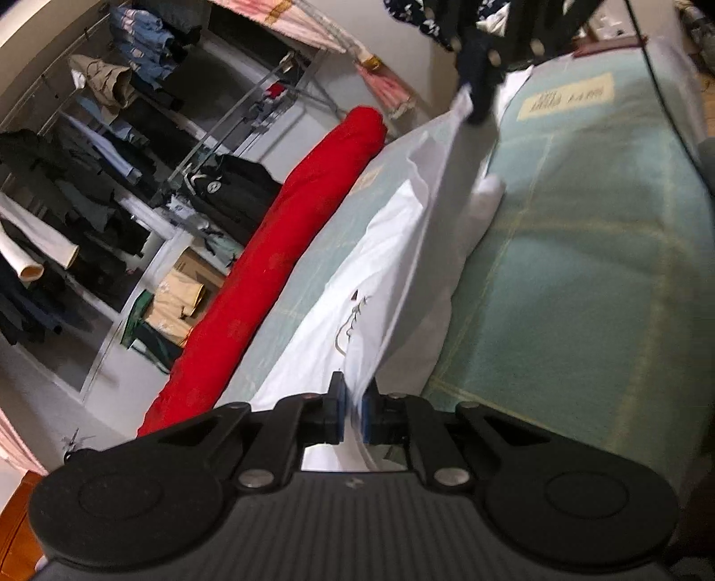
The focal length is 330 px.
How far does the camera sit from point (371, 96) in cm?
195.9

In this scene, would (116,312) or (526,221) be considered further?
(116,312)

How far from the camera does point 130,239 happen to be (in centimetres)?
205.6

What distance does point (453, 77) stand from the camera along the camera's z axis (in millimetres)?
1420

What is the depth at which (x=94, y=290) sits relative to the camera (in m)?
1.929

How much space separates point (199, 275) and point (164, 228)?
0.780m

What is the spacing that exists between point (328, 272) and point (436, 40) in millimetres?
1005

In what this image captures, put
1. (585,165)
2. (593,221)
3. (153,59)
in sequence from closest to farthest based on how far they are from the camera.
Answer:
(593,221)
(585,165)
(153,59)

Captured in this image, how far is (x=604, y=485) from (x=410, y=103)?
2.208m

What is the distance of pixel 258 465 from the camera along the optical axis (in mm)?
63

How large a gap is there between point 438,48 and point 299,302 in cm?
154.6

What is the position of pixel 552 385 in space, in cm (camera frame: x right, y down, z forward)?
(11.3, 4.8, 16.2)

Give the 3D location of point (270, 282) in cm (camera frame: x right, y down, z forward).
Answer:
(-20.0, -4.7, 77.1)

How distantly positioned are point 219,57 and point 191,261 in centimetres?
192.4

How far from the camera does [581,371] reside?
0.495 feet

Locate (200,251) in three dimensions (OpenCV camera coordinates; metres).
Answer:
(-1.042, -0.341, 2.057)

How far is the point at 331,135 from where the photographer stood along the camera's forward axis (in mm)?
951

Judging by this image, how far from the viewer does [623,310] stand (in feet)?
0.478

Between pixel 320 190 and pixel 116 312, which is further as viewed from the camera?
pixel 116 312

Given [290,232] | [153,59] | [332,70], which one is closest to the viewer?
[290,232]

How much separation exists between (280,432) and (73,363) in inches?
110.33

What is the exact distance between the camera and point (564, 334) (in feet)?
0.571

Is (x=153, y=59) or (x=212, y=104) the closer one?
(x=153, y=59)
